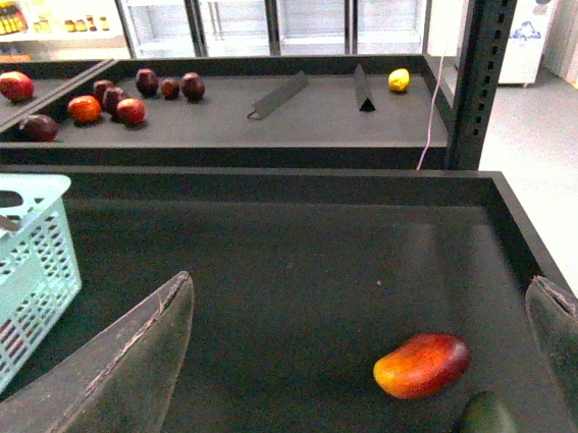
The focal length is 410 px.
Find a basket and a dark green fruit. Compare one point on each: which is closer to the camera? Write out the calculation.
Basket: pixel (36, 256), depth ≈ 52.4 cm
Dark green fruit: pixel (488, 419), depth ≈ 41.3 cm
Comparison: 41.3 < 52.4
Answer: dark green fruit
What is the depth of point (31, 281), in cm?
52.2
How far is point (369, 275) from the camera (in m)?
0.664
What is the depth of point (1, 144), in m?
0.952
